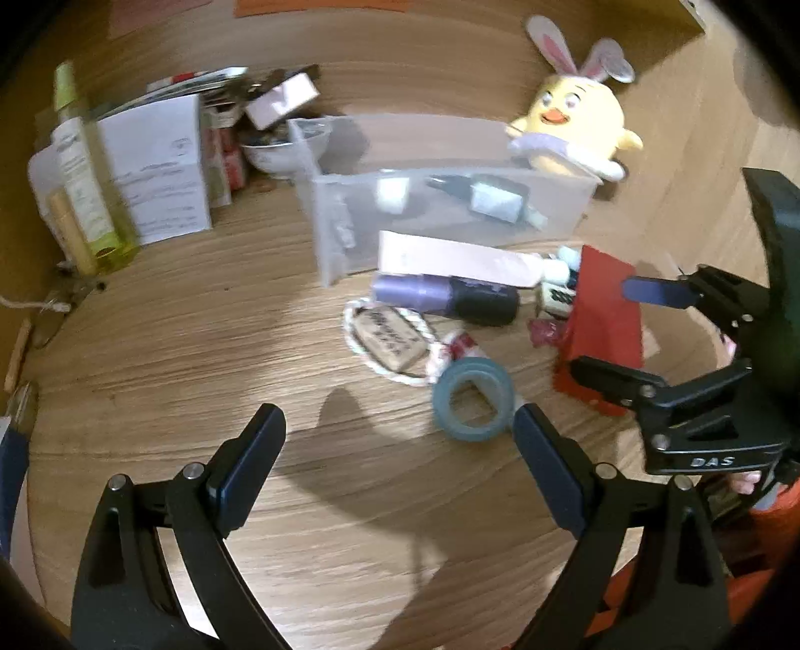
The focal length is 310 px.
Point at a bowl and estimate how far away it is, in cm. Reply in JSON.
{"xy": [279, 161], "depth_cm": 26.4}
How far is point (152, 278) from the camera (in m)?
0.19
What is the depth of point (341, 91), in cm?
29.9
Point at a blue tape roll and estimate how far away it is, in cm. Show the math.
Location: (479, 371)
Opposite edges: (473, 357), (473, 441)
Size in pixels = 441 - 357 = 84 px
Real size ≈ 3.8 cm
Depth = focal length · real size / size in pixels = 310 · 3.8 / 84 = 14.0 cm
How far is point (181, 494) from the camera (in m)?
0.05
